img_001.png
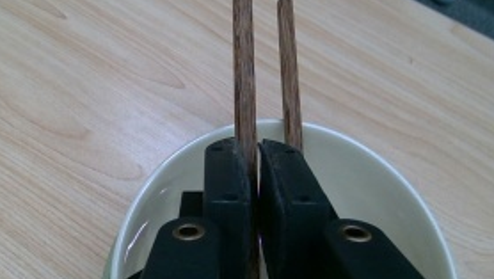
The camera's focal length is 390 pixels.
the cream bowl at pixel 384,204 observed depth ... 0.162 m
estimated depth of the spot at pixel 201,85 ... 0.248 m
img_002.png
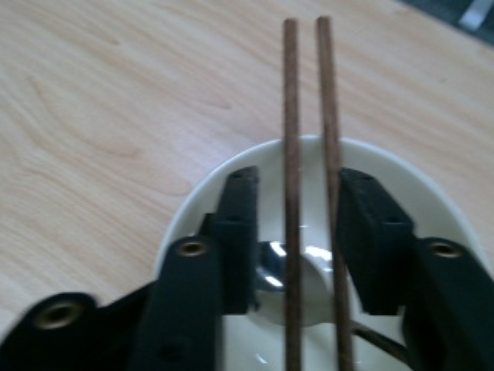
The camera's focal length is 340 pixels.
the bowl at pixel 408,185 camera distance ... 0.136 m
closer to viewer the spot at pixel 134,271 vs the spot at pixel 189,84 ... The spot at pixel 134,271
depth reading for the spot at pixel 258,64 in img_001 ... 0.263 m
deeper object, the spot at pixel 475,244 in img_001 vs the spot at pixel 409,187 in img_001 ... The spot at pixel 475,244 in img_001
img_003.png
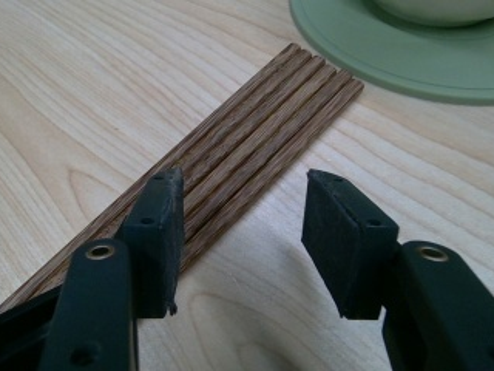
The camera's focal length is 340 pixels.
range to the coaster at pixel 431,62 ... 0.163 m
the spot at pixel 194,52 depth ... 0.176 m
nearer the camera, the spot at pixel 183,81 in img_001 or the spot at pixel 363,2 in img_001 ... The spot at pixel 183,81 in img_001
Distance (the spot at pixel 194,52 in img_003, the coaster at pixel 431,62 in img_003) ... 0.115 m
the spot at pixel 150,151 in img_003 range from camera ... 0.142 m
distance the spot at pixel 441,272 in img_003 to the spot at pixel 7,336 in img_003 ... 0.082 m
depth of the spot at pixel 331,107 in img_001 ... 0.255 m
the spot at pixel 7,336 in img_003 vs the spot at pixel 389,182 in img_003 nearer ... The spot at pixel 7,336 in img_003
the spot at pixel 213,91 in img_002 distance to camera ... 0.234 m
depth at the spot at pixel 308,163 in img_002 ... 0.147 m
